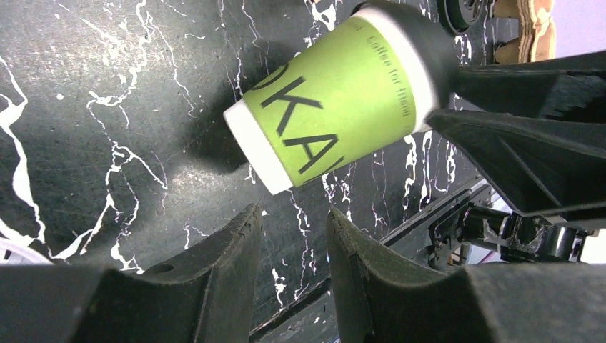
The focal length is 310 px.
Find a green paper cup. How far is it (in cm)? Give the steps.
Position in the image: (348, 99)
Edges: (256, 171), (442, 30)
Span in the image = sqrt((442 - 256)^2 + (171 - 30)^2) = 233 px
Real span: about 12.8 cm
Depth = focal length * real span / span in the image = 310 * 12.8 / 233 = 17.0 cm
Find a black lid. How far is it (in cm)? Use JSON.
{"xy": [432, 41], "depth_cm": 16.4}
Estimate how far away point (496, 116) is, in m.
0.16
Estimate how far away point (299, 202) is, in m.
0.27
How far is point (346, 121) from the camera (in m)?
0.17
